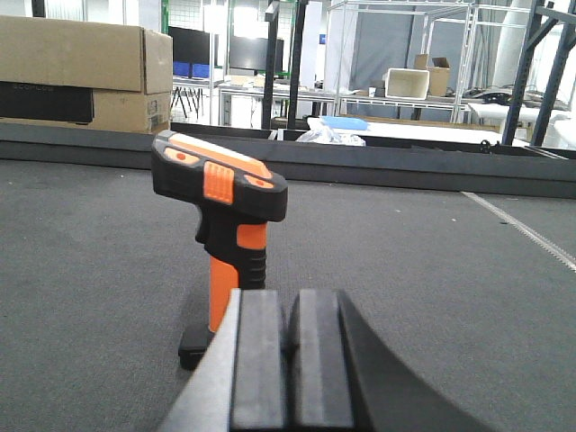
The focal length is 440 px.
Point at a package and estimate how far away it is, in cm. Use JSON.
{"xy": [88, 76], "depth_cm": 93.7}
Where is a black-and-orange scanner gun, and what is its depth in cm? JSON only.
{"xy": [238, 195], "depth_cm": 30.7}
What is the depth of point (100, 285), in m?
0.477
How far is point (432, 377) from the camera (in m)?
0.370
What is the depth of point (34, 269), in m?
0.502
